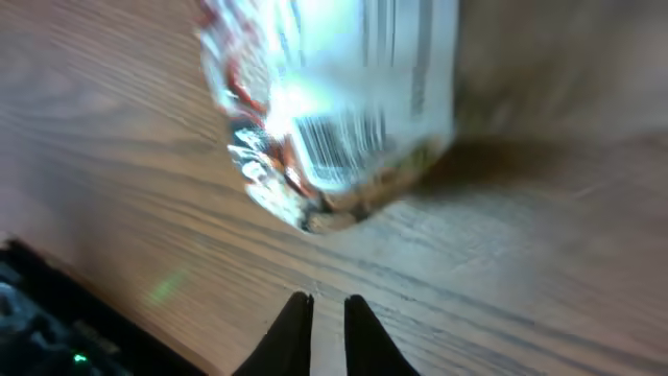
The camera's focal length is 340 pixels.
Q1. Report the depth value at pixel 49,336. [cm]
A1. 25.9

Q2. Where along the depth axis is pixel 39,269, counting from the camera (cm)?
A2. 30.5

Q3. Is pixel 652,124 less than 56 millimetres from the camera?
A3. No.

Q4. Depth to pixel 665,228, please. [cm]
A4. 8.7

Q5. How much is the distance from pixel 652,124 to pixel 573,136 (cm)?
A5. 1.5

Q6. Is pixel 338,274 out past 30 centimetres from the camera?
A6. No.

